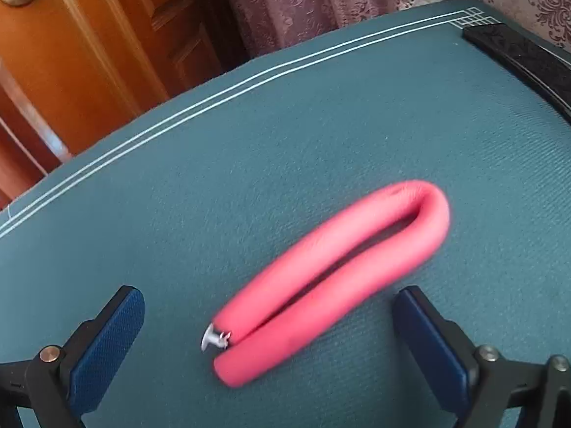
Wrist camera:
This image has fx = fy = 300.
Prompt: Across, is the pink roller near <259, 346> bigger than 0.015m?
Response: yep

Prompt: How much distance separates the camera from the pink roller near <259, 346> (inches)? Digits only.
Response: 3.9

